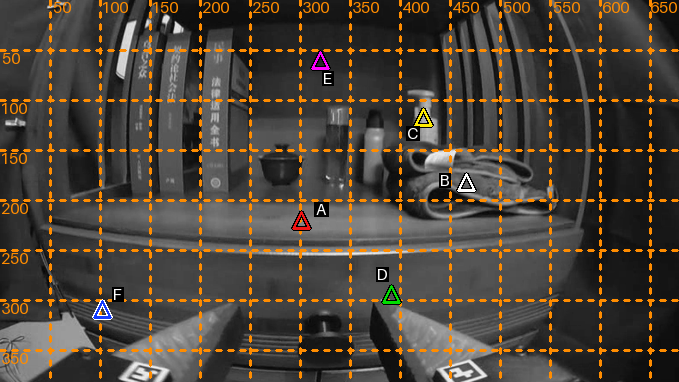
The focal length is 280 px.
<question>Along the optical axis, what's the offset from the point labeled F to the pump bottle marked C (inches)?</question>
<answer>Around 11.5 inches</answer>
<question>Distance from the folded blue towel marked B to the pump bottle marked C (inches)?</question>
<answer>Around 9.7 inches</answer>
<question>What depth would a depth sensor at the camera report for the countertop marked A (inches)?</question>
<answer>Around 9.6 inches</answer>
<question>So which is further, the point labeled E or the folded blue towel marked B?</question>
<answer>The point labeled E</answer>
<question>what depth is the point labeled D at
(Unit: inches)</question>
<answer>Around 7.8 inches</answer>
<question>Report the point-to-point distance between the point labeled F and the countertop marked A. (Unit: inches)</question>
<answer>Around 8.6 inches</answer>
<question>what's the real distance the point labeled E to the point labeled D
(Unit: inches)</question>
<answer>Around 19.5 inches</answer>
